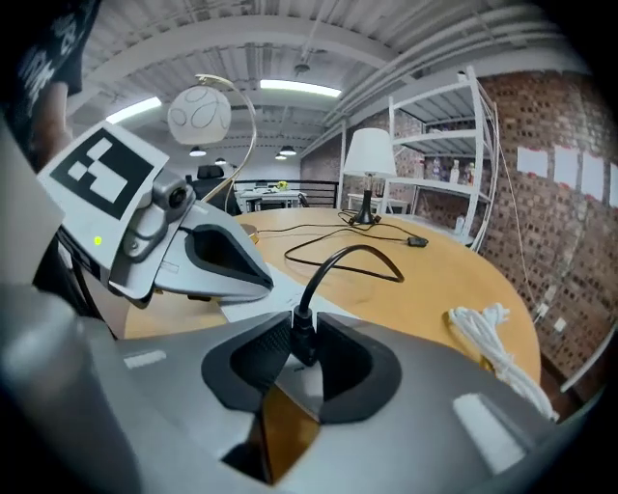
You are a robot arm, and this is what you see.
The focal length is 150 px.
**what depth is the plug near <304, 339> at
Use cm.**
Somewhere near 9.3 centimeters.

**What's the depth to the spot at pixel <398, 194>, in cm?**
Depth: 183.7 centimeters.

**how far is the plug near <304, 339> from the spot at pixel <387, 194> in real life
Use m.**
Best guess: 1.674 meters.

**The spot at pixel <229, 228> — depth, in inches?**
The camera is 5.1 inches from the spot at pixel <229, 228>.

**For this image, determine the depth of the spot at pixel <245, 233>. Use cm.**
14.1 centimeters or so.

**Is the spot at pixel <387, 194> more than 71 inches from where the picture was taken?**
No

